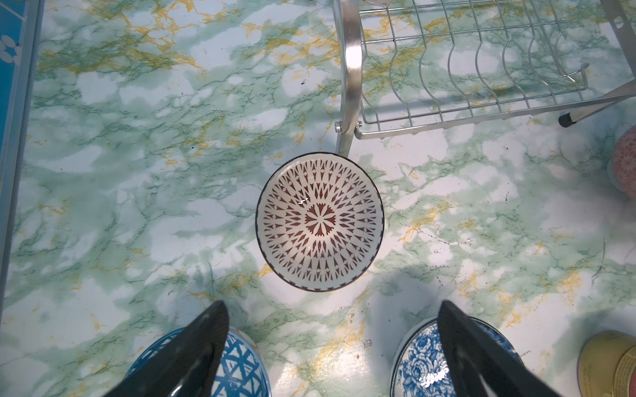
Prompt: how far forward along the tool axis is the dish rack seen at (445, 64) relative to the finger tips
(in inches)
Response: about 11.2 in

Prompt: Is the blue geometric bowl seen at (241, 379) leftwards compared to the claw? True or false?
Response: true

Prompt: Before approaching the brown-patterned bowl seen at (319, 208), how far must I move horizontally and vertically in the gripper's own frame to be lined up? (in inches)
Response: 0.4 in left / 1.7 in down

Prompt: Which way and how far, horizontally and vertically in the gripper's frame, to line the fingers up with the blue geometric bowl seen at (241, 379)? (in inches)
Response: 3.2 in left / 6.4 in down

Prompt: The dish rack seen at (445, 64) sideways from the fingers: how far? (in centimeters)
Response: 16.1 cm right

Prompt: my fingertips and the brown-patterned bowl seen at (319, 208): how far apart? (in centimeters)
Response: about 15.3 cm

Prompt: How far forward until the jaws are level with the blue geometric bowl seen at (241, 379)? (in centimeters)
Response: about 4.9 cm

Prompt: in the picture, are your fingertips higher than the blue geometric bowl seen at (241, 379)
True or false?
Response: true

